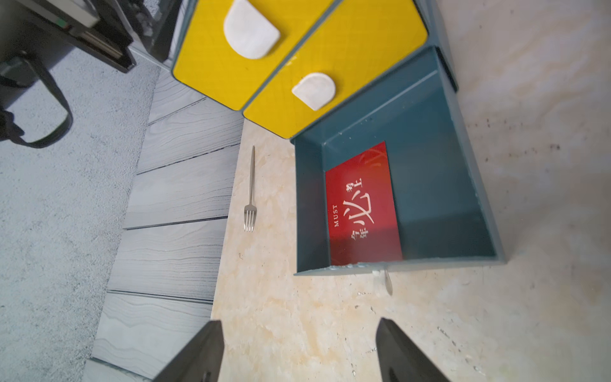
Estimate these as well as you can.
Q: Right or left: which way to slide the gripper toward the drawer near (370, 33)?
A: Right
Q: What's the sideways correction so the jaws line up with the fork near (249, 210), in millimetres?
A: 121 millimetres left
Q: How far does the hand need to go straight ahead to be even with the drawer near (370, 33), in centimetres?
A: 14.0 centimetres
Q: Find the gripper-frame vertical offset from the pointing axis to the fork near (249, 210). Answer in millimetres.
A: 143 millimetres down
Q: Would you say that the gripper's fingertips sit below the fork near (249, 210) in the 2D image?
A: Yes
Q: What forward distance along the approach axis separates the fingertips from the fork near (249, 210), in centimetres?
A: 36.2 centimetres
